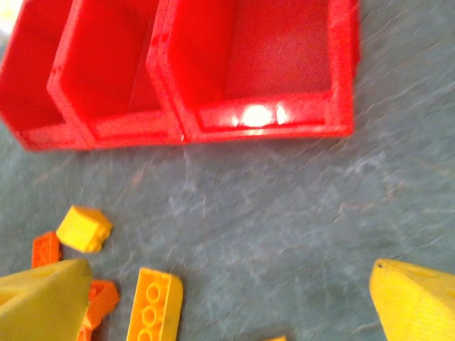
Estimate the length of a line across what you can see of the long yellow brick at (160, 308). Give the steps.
True size ~ 3.8 cm
Opposite edges: (132, 303), (181, 312)
Size in pixels = sqrt((181 - 132)**2 + (312 - 303)**2) = 50 px
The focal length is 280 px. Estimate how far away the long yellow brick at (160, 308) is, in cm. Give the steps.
Depth = focal length * true size / size in pixels = 280 * 3.8 / 50 = 21.3 cm
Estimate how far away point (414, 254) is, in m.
0.160
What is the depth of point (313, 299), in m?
0.178
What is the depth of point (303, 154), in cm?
20.6
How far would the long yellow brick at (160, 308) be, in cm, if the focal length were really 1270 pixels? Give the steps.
Depth = focal length * true size / size in pixels = 1270 * 3.8 / 50 = 96.5 cm
